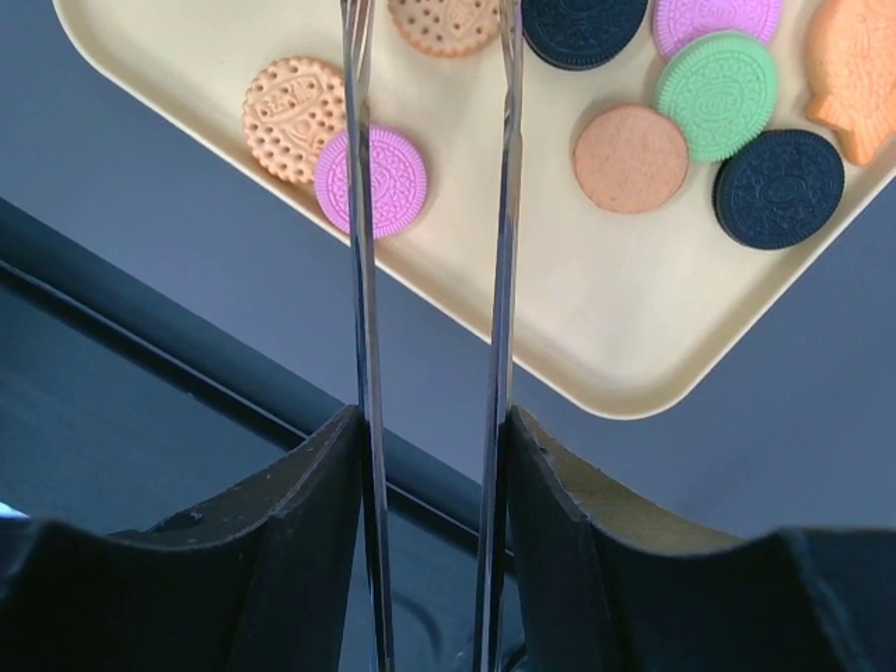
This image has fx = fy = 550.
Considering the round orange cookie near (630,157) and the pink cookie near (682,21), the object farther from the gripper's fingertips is the pink cookie.
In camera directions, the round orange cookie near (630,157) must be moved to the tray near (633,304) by 1.1 cm to the right, 5.5 cm down and 3.1 cm forward.
